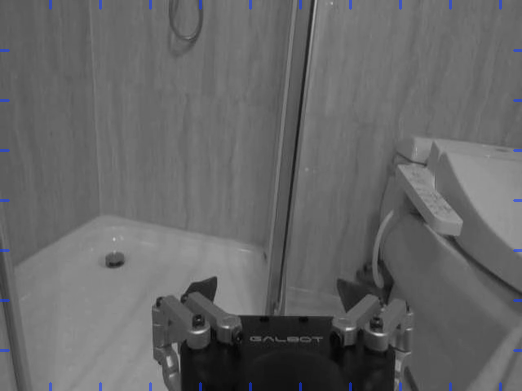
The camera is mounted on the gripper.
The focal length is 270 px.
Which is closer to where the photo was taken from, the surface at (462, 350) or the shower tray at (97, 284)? The surface at (462, 350).
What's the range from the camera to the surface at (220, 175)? 1.150 m.
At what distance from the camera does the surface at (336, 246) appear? 1.178 m.
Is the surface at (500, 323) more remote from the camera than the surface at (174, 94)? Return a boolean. False
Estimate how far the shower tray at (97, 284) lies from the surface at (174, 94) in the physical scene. 0.615 m.
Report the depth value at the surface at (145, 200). 1.200 m.
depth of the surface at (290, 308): 1.142 m.
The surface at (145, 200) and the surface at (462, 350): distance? 1.198 m.
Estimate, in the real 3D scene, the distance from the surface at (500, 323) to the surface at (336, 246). 0.646 m.
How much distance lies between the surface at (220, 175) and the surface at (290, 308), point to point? 0.527 m.
